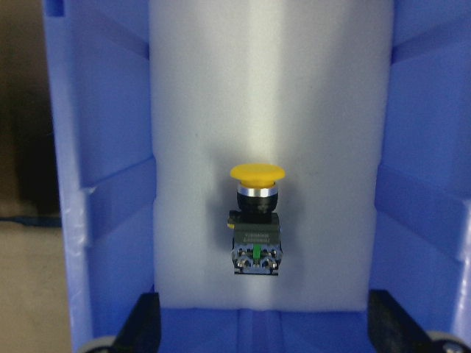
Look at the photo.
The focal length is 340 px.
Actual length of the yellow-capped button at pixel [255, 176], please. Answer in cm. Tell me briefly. In real life, the yellow-capped button at pixel [255, 176] is about 4 cm long.
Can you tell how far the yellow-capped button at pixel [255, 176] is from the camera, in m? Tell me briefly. Looking through the camera, the yellow-capped button at pixel [255, 176] is about 0.24 m away.
